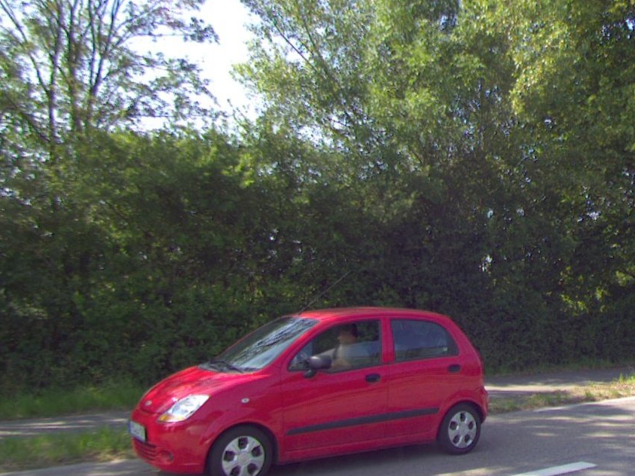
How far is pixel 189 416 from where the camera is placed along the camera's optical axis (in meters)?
6.62

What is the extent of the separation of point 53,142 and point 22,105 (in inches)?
115

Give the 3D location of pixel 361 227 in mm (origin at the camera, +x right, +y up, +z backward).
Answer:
(943, 200, -15864)

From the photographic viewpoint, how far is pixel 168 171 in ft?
47.1

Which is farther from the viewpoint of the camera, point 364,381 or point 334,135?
point 334,135

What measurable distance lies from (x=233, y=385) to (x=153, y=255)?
7863 mm

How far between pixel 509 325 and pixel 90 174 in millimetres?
9143

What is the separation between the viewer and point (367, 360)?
7.28m

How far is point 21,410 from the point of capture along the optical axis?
11.4 meters

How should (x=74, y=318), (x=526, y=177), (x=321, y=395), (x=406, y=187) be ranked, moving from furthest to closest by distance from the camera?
(x=526, y=177) > (x=406, y=187) > (x=74, y=318) > (x=321, y=395)

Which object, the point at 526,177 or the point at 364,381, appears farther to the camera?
the point at 526,177

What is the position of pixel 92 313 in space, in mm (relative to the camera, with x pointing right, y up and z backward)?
(-3624, -1230, -13189)

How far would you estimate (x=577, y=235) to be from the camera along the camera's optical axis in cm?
1798

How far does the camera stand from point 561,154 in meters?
17.9

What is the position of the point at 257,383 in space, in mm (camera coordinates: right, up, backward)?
(-492, -1211, -6590)

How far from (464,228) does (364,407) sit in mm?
9951

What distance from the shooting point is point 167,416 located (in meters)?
6.84

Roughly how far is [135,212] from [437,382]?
8.54m

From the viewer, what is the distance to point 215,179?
47.2 ft

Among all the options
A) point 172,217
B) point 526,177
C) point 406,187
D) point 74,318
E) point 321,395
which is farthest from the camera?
point 526,177

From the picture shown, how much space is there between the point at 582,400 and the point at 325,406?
6.13m

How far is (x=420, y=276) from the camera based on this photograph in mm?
16155

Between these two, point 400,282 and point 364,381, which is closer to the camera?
point 364,381
